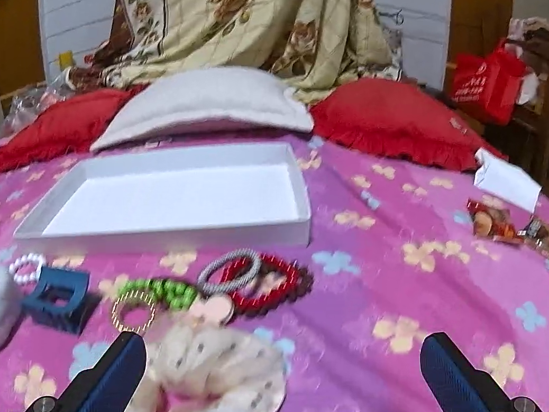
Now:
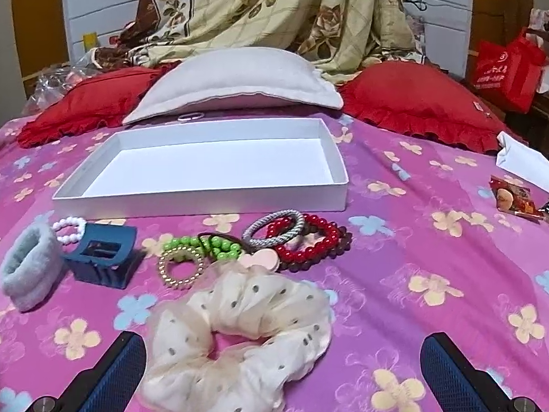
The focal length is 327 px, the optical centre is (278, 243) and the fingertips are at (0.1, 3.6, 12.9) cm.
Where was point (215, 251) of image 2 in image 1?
[168, 297]
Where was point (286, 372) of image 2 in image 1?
out of view
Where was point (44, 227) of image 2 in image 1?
[1, 269]
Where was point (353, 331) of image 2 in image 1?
[310, 385]
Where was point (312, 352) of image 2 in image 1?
out of view
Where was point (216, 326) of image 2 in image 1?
[164, 383]
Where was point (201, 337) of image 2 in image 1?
[148, 395]
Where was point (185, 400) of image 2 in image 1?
out of view
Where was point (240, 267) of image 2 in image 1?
[190, 319]
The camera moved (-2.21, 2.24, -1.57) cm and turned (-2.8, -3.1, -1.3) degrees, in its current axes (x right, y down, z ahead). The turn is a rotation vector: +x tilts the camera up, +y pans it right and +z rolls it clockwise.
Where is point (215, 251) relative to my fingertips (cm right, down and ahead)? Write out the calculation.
Match in image 1: (168, 297)
Lens distortion: too large to triangulate
Depth ~ 27.3 cm
Right of the camera = (x - centre x) * depth / focal length = (215 - 278) * 27.3 / 327 = -5.3 cm
Down from the camera = (y - centre y) * depth / focal length = (251 - 243) * 27.3 / 327 = 0.7 cm
From the fingertips = (right, down, depth) - fingertips = (-5.3, 0.7, 27.3) - (0.1, 3.6, 12.9) = (-5.4, -2.9, 14.4) cm
Between the fingers? no
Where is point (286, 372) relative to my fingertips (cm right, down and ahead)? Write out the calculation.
Match in image 1: out of view, so can't triangulate
Depth ~ 16.6 cm
Right of the camera ~ 0.5 cm
Down from the camera ~ 7.0 cm
From the fingertips = (right, down, depth) - fingertips = (0.5, 7.0, 16.6) - (0.1, 3.6, 12.9) = (0.4, 3.4, 3.7) cm
Between the fingers? no
